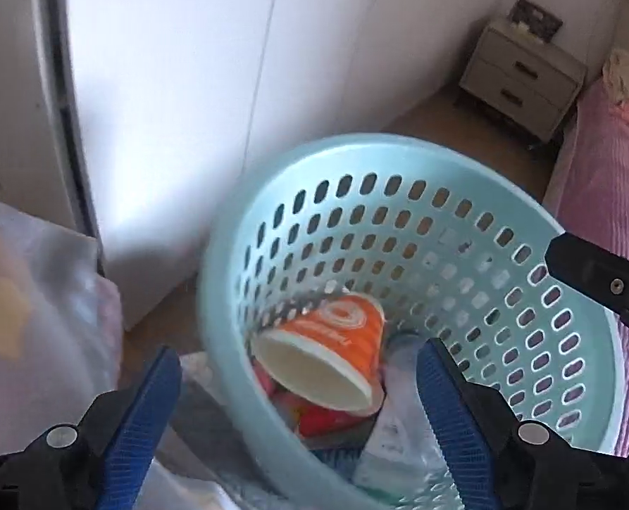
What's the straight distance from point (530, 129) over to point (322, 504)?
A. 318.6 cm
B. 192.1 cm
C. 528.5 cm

B. 192.1 cm

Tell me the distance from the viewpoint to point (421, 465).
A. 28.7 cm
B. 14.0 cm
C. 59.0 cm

A. 28.7 cm

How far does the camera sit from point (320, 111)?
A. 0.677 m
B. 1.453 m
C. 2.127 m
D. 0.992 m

D. 0.992 m

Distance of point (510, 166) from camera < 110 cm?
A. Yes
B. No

B. No

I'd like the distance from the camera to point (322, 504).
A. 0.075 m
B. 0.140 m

B. 0.140 m

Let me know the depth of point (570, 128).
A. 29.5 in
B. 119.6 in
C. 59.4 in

C. 59.4 in

